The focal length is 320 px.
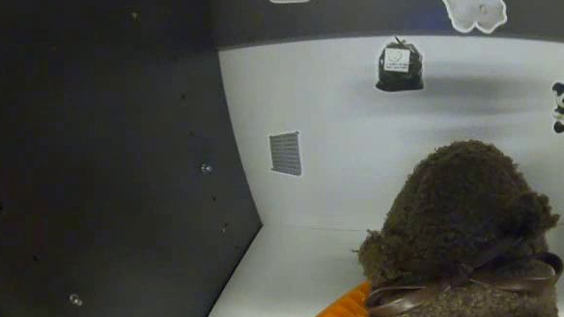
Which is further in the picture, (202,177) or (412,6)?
(202,177)

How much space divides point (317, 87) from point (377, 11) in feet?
0.255

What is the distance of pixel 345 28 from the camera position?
196 millimetres

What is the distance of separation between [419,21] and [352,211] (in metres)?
0.191

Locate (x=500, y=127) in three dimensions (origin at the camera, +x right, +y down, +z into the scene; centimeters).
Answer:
(16.2, -2.7, 18.8)

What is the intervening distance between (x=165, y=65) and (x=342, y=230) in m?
0.225

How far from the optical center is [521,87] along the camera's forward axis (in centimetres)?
16.7

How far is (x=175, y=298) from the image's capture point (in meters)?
0.200

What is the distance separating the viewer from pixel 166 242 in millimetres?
202

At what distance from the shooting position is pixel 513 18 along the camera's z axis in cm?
14.6

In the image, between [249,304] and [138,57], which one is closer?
[138,57]

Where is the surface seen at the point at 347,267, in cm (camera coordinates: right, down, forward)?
(5.2, 10.9, 25.4)

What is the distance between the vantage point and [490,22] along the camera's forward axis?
0.154 meters

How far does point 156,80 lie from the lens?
192 millimetres

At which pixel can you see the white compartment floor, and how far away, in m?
[283,280], 0.257 m

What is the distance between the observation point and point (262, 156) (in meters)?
0.277

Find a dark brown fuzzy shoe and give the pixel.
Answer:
[460,249]

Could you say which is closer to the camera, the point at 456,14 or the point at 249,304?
the point at 456,14

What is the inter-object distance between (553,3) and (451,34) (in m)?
0.086
